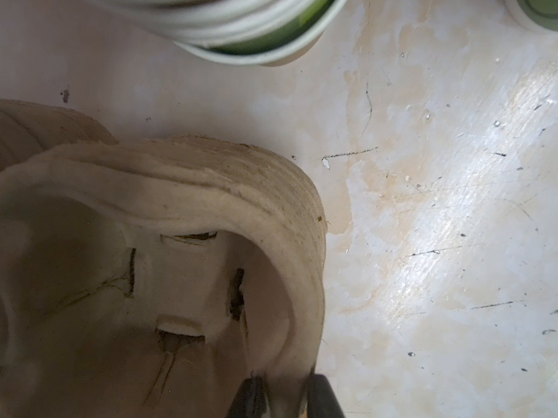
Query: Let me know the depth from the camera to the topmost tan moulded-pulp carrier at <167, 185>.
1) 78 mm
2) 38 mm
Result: 1
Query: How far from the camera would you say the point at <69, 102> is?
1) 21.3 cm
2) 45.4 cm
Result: 1
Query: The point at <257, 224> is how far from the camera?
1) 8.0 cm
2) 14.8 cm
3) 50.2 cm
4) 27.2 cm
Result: 1
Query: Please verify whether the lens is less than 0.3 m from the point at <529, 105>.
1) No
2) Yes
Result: 2
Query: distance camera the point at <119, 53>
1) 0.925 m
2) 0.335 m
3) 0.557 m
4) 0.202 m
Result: 4
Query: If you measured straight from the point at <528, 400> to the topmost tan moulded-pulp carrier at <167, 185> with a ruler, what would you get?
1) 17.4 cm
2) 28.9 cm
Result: 2
